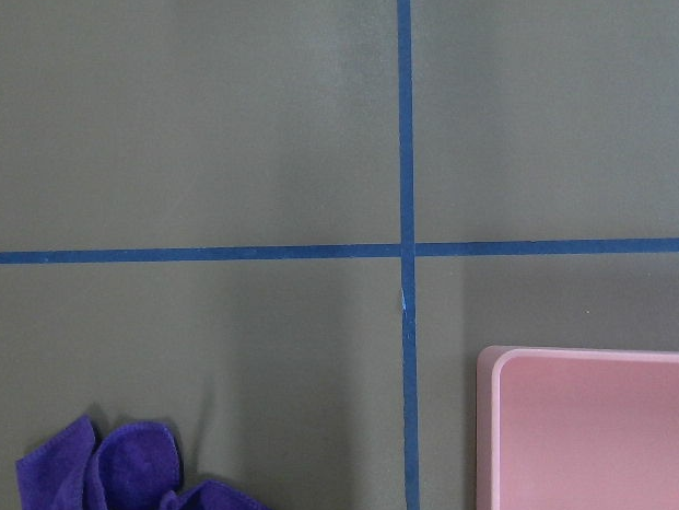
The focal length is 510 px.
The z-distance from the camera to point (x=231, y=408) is 0.39 m.
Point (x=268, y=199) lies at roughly 0.39 m from the camera.
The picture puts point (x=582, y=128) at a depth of 0.37 m.
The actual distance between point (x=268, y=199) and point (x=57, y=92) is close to 0.20 m.
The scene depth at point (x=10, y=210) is 0.41 m.
